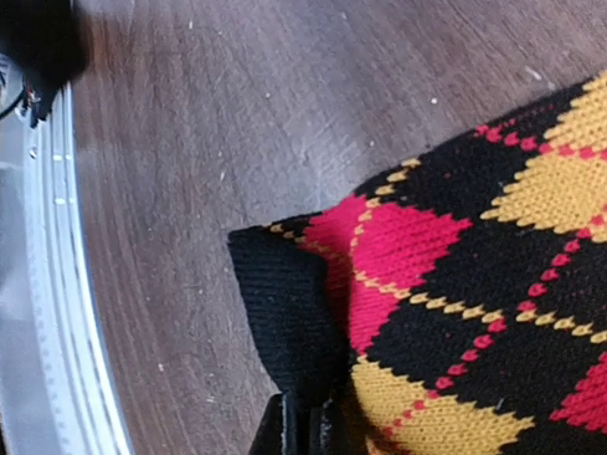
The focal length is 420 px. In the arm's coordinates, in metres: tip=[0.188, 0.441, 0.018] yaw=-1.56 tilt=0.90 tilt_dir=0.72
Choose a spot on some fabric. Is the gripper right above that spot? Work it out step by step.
Fabric: at (505, 287)
Going straight down, the gripper lands at: (321, 405)
Offset right in the image ≈ 0.049 m
Offset up in the image ≈ 0.029 m
Image right, in the arm's axes = (cos(yaw), sin(yaw)) = (cos(-1.56), sin(-1.56)) = (0.011, -1.000)
Image up, in the arm's axes = (-sin(yaw), cos(yaw)) = (1.000, 0.011)
Move = offset right × image right + offset up × image up = 0.049 × (0.011, -1.000) + 0.029 × (1.000, 0.011) = (0.030, -0.049) m
New position = tip + move = (0.188, 0.441) + (0.030, -0.049) = (0.218, 0.392) m
Length of the move = √(0.030² + (-0.049)²) = 0.057 m
Lined up (within 0.02 m)? 0.057 ≥ 0.02, so no
